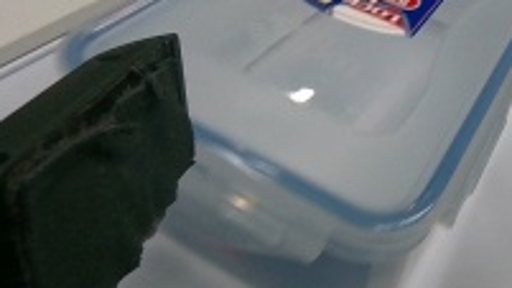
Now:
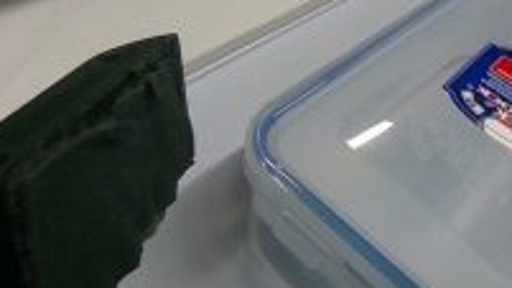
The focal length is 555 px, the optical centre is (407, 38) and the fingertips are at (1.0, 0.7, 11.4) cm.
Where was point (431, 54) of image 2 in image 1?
out of view
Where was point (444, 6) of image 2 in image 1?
out of view
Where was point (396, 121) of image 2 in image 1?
[234, 18]
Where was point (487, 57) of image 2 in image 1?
out of view
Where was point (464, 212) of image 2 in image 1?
[312, 86]
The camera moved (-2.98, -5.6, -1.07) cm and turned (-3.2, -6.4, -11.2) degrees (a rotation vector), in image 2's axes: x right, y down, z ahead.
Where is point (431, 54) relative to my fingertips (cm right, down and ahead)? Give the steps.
Same point in image 1: out of view, so can't triangulate
Depth by eye ≈ 23.2 cm
Right of the camera = (x - centre x) × depth / focal length = (431 - 407) × 23.2 / 555 = 1.0 cm
Down from the camera = (y - centre y) × depth / focal length = (54 - 38) × 23.2 / 555 = 0.7 cm
Offset = (right, down, depth) - fingertips = (1.0, 0.7, 23.2) - (1.0, 0.7, 11.4) = (0.0, 0.0, 11.8) cm
Would closing now pinch that exact spot? no
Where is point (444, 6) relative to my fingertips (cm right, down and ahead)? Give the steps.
Same point in image 1: out of view, so can't triangulate
Depth by eye ≈ 25.8 cm
Right of the camera = (x - centre x) × depth / focal length = (444 - 407) × 25.8 / 555 = 1.7 cm
Down from the camera = (y - centre y) × depth / focal length = (6 - 38) × 25.8 / 555 = -1.5 cm
Offset = (right, down, depth) - fingertips = (1.7, -1.5, 25.8) - (1.0, 0.7, 11.4) = (0.7, -2.2, 14.4) cm
Would closing now pinch that exact spot? no
